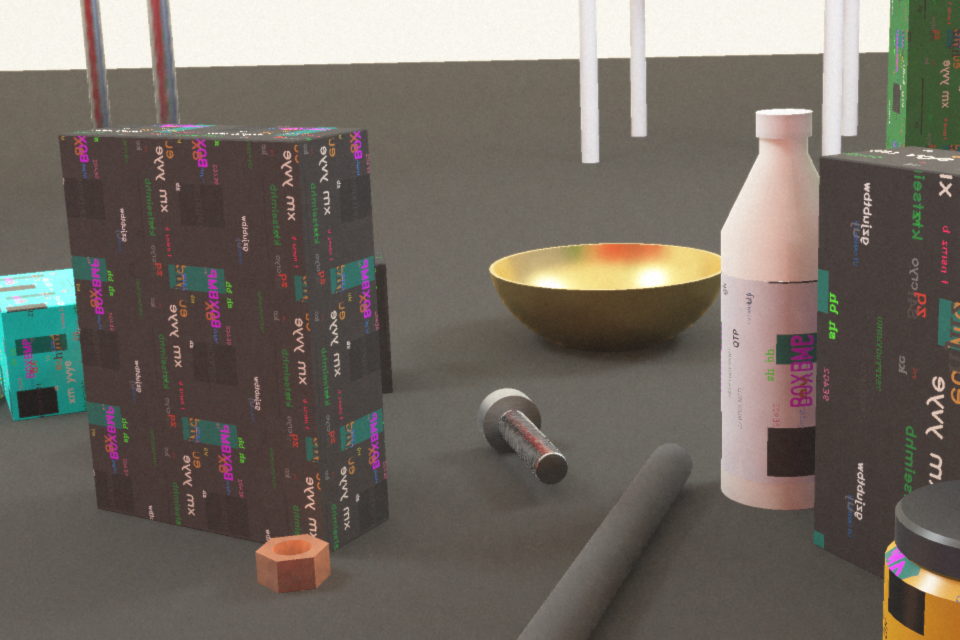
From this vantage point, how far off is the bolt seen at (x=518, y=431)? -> 87.0cm
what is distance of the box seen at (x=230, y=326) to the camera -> 75.8cm
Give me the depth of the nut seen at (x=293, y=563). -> 71.3cm
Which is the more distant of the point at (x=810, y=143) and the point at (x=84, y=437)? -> the point at (x=810, y=143)
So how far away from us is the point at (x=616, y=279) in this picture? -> 126.2cm
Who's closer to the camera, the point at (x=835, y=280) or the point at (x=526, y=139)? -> the point at (x=835, y=280)
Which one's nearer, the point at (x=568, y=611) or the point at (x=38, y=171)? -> the point at (x=568, y=611)
